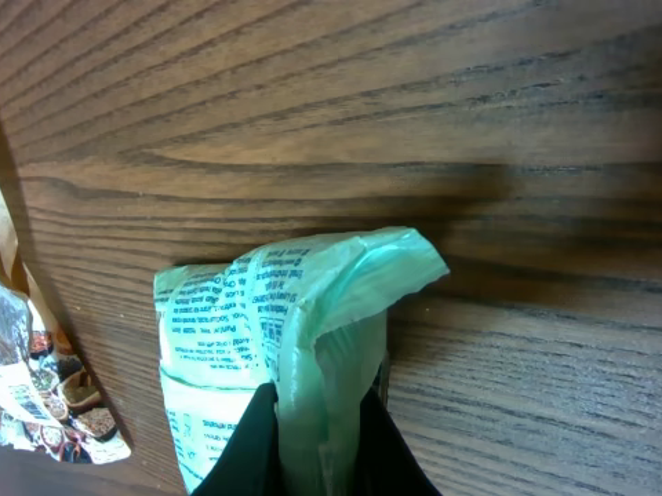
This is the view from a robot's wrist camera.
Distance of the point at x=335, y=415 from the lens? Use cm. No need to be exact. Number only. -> 7
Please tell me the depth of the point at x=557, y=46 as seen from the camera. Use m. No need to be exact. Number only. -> 0.08
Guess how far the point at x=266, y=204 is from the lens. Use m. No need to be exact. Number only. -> 0.13
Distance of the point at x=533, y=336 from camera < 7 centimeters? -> No.
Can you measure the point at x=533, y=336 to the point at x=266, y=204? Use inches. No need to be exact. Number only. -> 3
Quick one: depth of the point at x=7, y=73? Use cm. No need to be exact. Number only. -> 18
